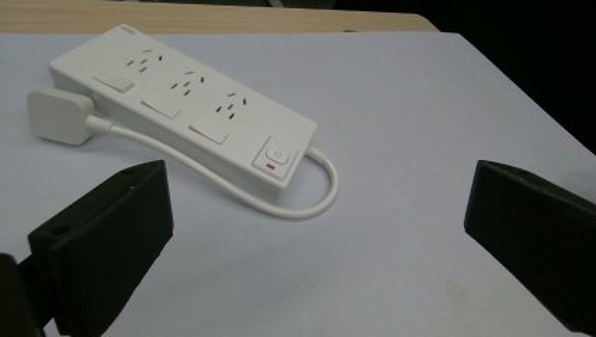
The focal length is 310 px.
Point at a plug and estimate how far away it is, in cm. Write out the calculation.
Position in the image: (58, 117)
Opposite edges: (54, 141), (64, 91)
Span in the image = sqrt((64 - 54)^2 + (141 - 91)^2) = 51 px
Physical span: about 3.8 cm
Depth = focal length * physical span / span in the image = 310 * 3.8 / 51 = 23.1 cm
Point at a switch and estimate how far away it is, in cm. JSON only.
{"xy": [276, 155], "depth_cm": 24.9}
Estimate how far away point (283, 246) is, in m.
0.234
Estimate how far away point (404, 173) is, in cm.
32.1
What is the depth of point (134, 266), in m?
0.073
